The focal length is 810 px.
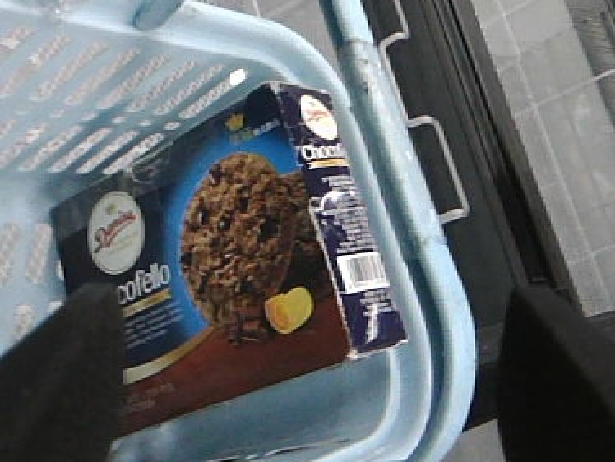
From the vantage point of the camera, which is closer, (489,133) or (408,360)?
(408,360)

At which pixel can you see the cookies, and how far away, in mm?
[229,273], 345 mm

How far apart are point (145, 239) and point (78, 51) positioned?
0.101m

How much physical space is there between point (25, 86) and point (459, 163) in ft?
2.080

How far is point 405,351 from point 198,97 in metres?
0.147

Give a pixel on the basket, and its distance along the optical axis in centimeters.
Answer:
(395, 148), 19.7 centimeters

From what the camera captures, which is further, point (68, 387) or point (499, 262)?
point (499, 262)

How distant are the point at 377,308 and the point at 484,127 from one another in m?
0.622

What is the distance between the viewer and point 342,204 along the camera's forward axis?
332 millimetres

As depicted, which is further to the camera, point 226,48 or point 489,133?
point 489,133

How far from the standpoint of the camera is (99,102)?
35.0cm

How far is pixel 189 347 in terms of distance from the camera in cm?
35.5

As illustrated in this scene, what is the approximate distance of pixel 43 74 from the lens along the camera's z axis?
31.1 centimetres

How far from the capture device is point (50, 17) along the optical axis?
27.4 cm

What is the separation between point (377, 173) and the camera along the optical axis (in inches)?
8.00

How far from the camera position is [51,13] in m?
0.272

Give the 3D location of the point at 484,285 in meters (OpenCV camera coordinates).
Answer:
(0.171, 0.052, 0.795)

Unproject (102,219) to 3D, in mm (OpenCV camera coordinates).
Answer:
(-97, -6, 391)

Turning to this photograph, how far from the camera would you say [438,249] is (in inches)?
7.50
